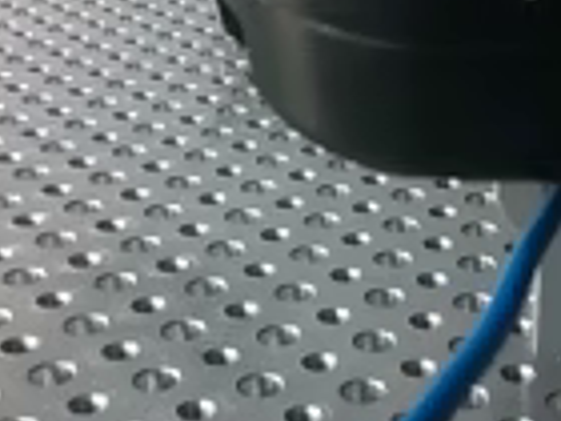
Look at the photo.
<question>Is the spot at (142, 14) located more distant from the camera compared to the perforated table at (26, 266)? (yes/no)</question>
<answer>yes</answer>
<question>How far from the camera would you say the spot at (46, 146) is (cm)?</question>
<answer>~36.3 cm</answer>
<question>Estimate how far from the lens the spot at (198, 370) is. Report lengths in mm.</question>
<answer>~243 mm</answer>
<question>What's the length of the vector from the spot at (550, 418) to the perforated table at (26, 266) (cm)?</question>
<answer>~12.9 cm</answer>
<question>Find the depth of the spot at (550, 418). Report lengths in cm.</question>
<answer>~22.2 cm</answer>
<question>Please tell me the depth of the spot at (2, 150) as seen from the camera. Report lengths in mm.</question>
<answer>~359 mm</answer>
